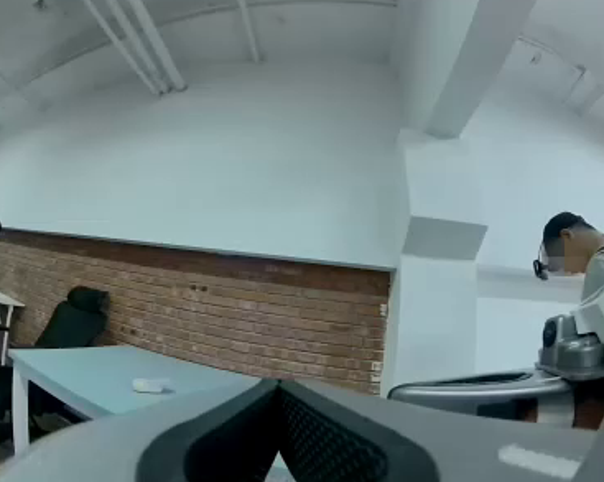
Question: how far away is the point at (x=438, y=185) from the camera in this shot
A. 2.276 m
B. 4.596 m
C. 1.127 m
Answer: C

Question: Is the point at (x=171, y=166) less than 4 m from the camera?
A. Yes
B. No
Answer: A

